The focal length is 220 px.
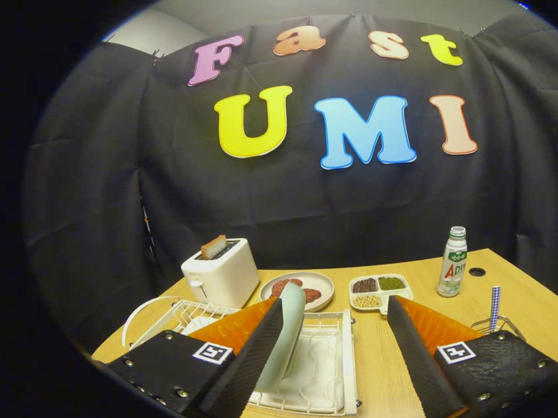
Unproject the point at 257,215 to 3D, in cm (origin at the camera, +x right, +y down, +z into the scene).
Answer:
(-8.1, 2.6, 81.5)

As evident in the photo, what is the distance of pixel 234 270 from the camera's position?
52.4 centimetres

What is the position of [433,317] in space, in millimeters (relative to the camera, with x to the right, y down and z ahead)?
(78, 69, 80)

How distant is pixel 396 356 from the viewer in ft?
0.823

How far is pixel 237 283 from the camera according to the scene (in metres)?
0.517

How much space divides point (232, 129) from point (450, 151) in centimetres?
86.5

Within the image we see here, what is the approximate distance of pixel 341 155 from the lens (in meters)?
0.719

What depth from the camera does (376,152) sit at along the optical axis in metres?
0.690

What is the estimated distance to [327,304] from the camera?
478 mm

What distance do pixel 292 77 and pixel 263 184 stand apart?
51.7 cm

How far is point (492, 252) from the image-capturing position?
17.19 inches

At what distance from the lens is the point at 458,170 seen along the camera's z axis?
610mm

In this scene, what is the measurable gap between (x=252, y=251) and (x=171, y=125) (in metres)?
0.766

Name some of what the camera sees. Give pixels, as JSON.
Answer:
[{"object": "light wooden table", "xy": [539, 313]}]

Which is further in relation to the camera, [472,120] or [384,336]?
[472,120]

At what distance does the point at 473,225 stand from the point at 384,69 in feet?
2.777

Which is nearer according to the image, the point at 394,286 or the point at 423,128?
the point at 394,286

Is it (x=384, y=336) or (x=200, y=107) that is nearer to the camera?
(x=384, y=336)
